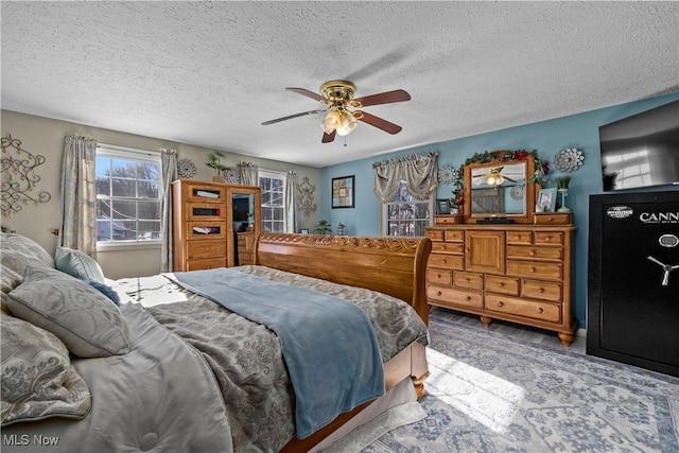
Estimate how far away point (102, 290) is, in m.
1.610
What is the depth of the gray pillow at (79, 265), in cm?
186.8
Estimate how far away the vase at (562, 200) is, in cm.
318.4
